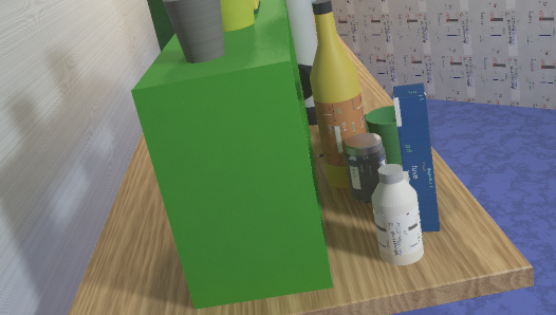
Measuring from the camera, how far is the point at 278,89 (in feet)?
2.099

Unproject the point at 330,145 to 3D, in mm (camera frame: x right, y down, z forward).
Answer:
(84, -20, 950)

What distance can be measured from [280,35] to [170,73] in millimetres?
159

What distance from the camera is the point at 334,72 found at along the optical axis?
897 millimetres

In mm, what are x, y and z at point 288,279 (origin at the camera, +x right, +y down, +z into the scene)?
(12, 150, 739)

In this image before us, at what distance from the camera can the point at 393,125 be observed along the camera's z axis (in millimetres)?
925

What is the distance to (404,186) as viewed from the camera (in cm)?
73.1

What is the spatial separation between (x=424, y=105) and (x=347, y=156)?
0.191m

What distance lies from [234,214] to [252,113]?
12.8 centimetres

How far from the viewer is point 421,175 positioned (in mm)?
780

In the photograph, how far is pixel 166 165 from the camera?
2.219 ft

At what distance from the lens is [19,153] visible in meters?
0.998

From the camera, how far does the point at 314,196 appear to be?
693 mm

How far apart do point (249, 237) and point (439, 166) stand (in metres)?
0.409

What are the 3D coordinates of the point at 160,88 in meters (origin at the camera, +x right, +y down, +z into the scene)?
(-0.128, -0.075, 0.639)

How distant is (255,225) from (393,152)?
33.5cm

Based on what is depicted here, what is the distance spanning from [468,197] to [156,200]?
0.534m

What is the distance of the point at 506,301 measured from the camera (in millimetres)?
1893
